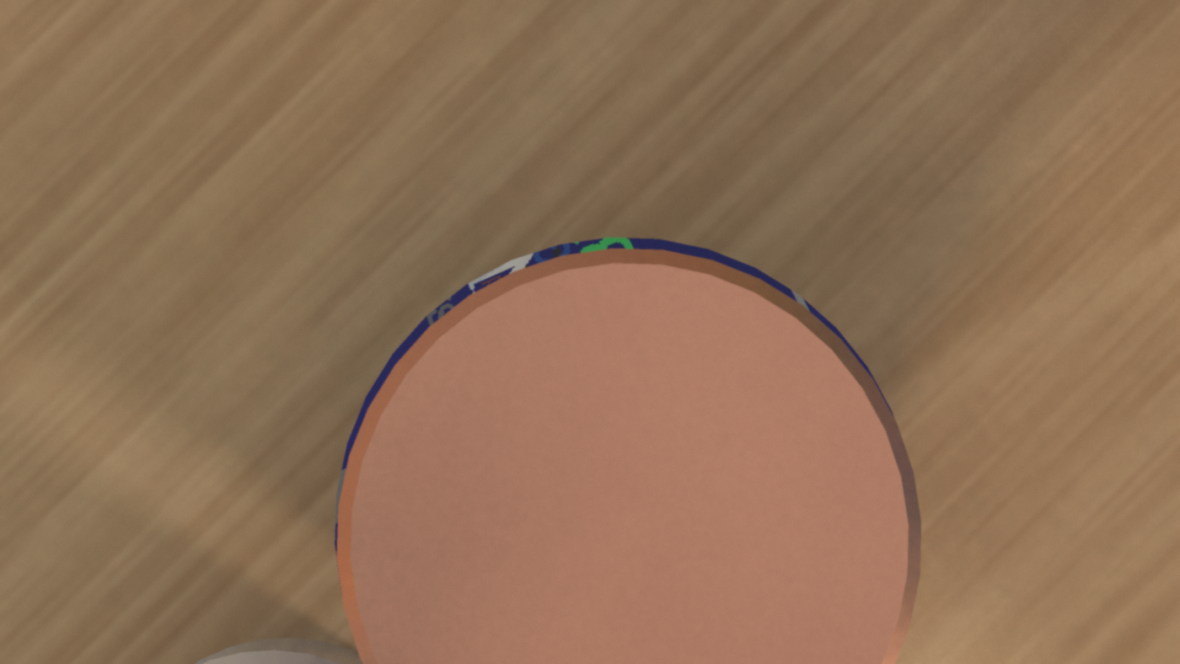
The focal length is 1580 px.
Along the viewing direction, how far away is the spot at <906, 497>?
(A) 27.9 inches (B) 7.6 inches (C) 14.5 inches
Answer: B
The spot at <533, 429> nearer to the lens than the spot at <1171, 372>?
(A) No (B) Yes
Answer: B
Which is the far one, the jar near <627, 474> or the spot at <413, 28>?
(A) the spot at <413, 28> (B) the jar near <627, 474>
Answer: A
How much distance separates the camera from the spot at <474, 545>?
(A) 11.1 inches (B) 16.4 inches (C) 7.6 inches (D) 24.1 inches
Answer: C
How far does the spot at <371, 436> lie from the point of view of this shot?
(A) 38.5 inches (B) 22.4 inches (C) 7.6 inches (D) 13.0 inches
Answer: C
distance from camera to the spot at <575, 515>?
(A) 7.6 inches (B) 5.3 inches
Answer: A
